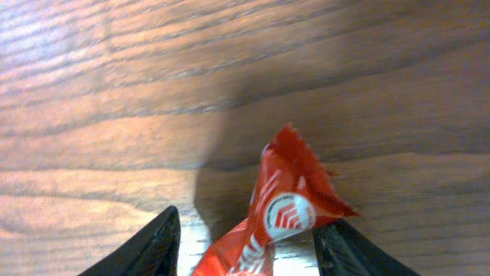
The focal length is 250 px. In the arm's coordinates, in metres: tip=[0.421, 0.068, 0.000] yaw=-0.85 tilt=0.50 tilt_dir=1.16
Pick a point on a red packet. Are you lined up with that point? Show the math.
Red packet: pixel (296, 204)
Where the gripper would land: (242, 228)
Offset right in the picture ~ 0.021 m
Offset up in the picture ~ 0.015 m
Picture right, in the arm's axes = (cos(yaw), sin(yaw)) = (cos(-0.85), sin(-0.85)) = (0.660, -0.751)
Picture up, in the arm's axes = (-sin(yaw), cos(yaw)) = (0.751, 0.660)
Move = offset right * picture right + offset up * picture up = 0.021 * (0.660, -0.751) + 0.015 * (0.751, 0.660) = (0.025, -0.006) m
Target = tip + move = (0.421, 0.068) + (0.025, -0.006) = (0.446, 0.062) m
Length of the move = sqrt(0.025**2 + (-0.006)**2) = 0.026 m
Lined up (within 0.02 m)? 0.026 >= 0.02, so no
